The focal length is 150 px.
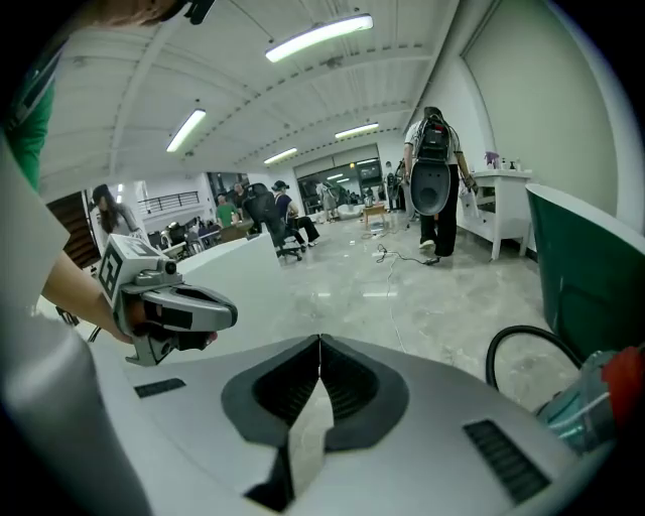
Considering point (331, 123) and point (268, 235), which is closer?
point (268, 235)

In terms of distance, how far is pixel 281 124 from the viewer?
9.302ft

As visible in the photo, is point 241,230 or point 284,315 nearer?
point 284,315

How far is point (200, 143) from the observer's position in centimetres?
237.2

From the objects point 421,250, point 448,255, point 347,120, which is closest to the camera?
point 448,255

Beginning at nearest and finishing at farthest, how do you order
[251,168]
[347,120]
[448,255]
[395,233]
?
[448,255], [395,233], [347,120], [251,168]

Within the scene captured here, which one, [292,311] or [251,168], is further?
[251,168]

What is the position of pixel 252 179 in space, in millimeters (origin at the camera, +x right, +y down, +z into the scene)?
(-2307, -2661, 4456)

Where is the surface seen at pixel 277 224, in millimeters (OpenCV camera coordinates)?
(-584, -471, 1930)

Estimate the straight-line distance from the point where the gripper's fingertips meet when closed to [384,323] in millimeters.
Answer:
813

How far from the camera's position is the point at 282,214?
6.652 ft

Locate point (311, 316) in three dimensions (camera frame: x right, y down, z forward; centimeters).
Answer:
(-6.7, 37.9, 97.6)

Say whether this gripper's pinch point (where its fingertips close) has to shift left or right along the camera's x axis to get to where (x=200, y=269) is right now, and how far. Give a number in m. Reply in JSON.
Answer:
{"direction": "left", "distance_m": 0.535}

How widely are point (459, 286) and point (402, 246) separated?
3.231ft

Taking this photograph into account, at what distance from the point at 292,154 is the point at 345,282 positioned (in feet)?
15.402

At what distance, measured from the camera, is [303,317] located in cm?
98.3

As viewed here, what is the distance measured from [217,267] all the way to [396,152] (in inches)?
205.08

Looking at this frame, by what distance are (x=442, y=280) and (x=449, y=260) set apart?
395mm

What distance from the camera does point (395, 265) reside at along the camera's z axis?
135.4cm

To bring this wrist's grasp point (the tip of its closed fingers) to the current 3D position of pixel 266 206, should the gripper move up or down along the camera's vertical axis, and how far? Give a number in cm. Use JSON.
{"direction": "up", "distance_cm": 73.8}

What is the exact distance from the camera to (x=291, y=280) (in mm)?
1574

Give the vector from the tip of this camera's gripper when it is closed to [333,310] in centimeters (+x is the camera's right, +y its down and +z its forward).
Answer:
(8.0, 28.7, 87.8)

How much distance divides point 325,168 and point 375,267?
4.071m

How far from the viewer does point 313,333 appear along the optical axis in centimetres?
83.6

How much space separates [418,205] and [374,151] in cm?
404.1

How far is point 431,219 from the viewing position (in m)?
1.313

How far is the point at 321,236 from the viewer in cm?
332.9
